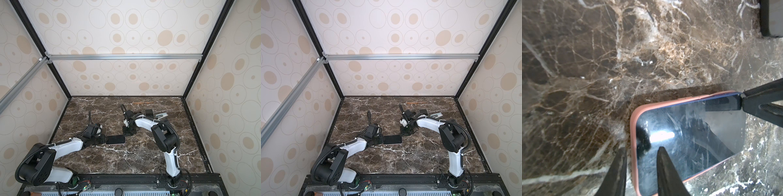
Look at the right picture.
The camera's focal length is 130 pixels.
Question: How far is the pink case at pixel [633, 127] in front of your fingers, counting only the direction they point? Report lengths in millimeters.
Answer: 12

